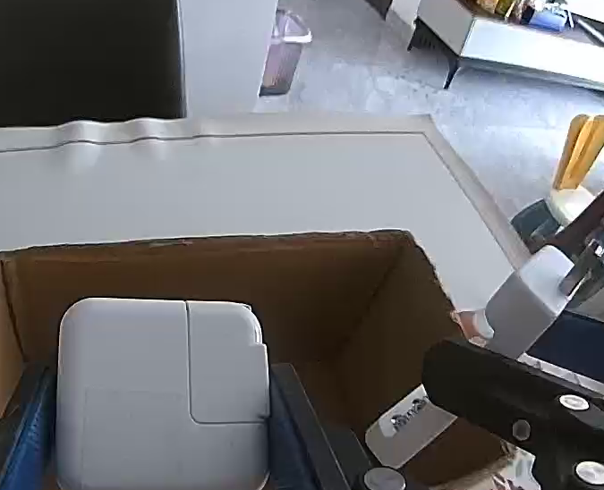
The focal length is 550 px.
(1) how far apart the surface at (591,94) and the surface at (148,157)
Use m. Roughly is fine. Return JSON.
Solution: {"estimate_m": 3.30}
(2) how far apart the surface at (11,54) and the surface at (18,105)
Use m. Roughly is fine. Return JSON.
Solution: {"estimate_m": 0.07}
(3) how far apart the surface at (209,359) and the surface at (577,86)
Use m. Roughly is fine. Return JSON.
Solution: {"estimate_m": 3.54}
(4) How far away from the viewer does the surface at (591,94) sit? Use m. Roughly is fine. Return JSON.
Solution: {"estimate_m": 3.02}
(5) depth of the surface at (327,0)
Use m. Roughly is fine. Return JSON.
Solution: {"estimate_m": 2.86}
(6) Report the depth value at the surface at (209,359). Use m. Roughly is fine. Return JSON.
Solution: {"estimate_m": 0.11}
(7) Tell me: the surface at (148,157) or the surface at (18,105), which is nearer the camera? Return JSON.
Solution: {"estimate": "surface at (148,157)"}
